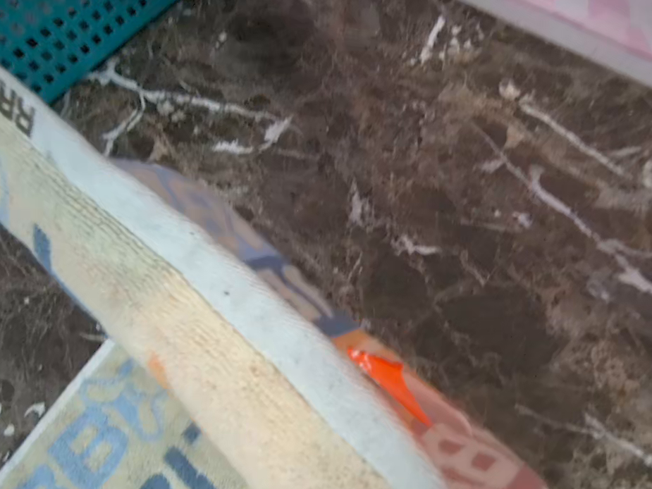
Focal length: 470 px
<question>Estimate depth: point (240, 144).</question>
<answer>about 36.7 cm</answer>
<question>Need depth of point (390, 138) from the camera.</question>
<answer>about 33.2 cm</answer>
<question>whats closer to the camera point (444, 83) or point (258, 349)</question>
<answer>point (258, 349)</answer>
